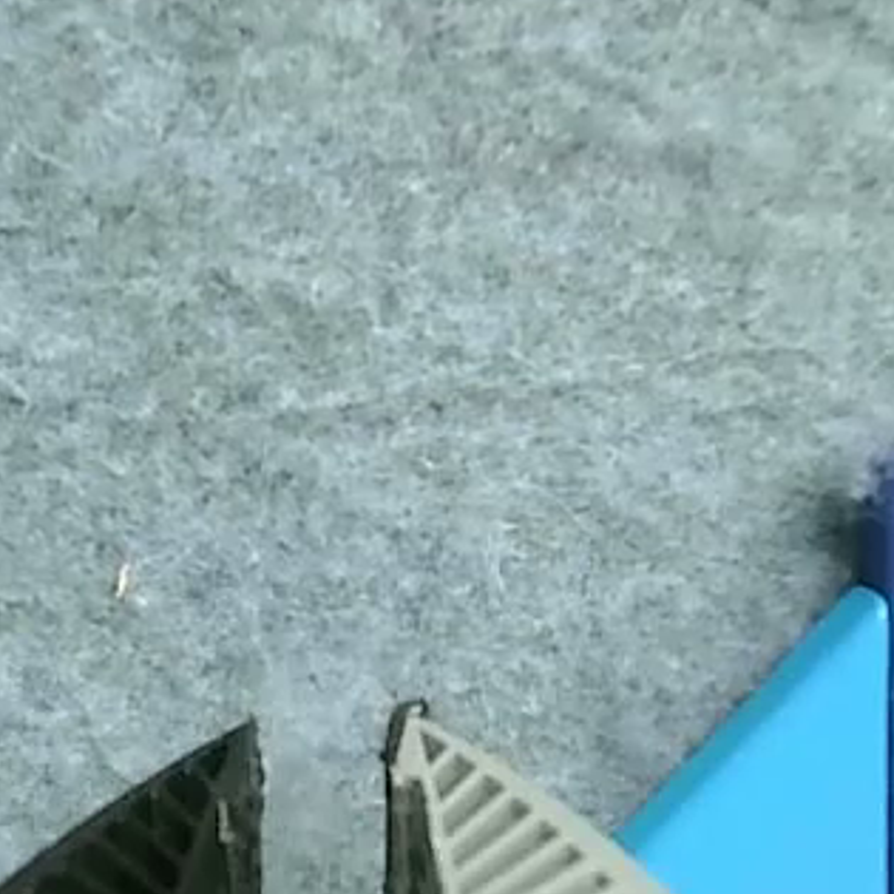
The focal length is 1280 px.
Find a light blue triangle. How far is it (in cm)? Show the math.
Location: (767, 832)
Opposite edges: (739, 709), (887, 850)
Size in pixels = sqrt((887 - 739)^2 + (850 - 709)^2) = 204 px
True size ≈ 2.0 cm
Depth = focal length * true size / size in pixels = 1280 * 2.0 / 204 = 12.5 cm
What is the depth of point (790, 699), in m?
0.13
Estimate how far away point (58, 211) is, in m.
0.13
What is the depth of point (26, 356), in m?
0.13
